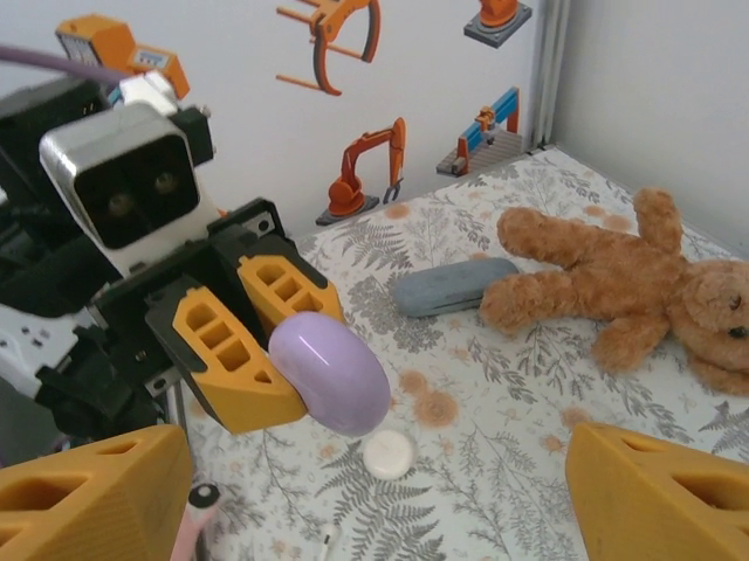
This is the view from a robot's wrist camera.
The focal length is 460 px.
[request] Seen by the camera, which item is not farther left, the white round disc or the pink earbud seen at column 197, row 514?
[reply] the white round disc
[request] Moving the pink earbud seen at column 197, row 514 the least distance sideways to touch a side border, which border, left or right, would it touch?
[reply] left
